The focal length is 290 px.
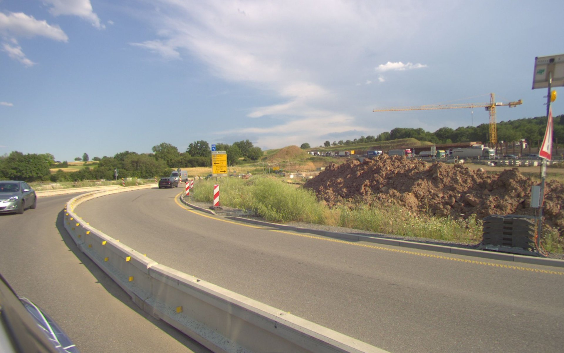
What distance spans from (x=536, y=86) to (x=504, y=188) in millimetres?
5857

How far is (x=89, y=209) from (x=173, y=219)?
23.1 feet

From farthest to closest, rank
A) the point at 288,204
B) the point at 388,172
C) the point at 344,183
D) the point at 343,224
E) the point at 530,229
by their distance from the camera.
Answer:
the point at 344,183 > the point at 388,172 > the point at 288,204 > the point at 343,224 > the point at 530,229

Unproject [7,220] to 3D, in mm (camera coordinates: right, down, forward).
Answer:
(-10158, 1636, 11029)

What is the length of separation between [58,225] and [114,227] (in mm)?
2395

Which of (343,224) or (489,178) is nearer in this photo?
(343,224)

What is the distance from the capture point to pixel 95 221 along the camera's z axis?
1077 centimetres

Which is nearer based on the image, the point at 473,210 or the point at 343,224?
the point at 343,224

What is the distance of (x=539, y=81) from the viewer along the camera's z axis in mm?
5807

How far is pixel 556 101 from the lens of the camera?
5545 mm

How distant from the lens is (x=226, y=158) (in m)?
39.3

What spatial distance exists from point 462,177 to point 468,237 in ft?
14.5

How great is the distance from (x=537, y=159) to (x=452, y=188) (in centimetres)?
8650

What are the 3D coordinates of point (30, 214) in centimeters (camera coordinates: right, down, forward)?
(-1093, 169, 1298)

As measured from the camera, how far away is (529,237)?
5497 millimetres

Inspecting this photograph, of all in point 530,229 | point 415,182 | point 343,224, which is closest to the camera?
point 530,229

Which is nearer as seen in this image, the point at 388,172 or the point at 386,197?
the point at 386,197

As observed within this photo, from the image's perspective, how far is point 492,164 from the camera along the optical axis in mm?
78824

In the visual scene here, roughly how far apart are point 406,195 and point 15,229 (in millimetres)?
13651

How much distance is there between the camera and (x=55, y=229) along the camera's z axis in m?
8.96

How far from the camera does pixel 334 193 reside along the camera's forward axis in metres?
17.6

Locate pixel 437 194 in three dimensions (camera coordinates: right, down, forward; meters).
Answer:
(6.56, 0.74, 12.00)

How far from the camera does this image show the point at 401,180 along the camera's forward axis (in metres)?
14.7
